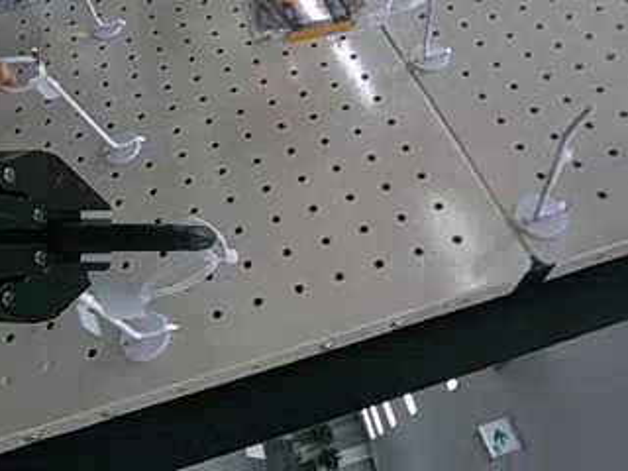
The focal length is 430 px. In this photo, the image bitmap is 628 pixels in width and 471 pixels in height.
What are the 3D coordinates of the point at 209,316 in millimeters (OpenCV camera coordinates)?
(-72, 56, 286)

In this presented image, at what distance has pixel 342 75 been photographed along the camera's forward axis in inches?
15.33

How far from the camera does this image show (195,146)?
14.06 inches

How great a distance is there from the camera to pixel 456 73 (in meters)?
0.384

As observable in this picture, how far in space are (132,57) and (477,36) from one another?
1.108ft

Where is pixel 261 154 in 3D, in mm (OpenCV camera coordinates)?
(-44, -67, 350)

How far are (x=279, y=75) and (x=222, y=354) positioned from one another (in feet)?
0.843

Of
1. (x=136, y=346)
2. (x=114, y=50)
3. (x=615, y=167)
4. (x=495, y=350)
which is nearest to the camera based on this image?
(x=136, y=346)

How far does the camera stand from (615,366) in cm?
34.9

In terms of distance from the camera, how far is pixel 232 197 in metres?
0.333

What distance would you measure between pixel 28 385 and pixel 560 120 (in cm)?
43.8

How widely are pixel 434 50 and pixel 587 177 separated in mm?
170

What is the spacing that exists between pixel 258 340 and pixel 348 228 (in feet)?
0.338

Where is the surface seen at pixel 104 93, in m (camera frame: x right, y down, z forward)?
(-0.202, -0.138, 0.395)

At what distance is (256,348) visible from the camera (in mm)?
276

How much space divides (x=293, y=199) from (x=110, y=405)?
189mm

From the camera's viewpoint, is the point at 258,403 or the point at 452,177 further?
the point at 452,177

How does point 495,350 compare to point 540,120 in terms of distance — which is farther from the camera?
point 540,120

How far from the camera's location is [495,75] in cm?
38.0

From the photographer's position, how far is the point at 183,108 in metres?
0.379

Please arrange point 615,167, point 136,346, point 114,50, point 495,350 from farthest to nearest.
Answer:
point 114,50 > point 615,167 > point 495,350 > point 136,346

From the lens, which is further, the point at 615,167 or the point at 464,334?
the point at 615,167

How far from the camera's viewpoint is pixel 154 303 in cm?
29.1
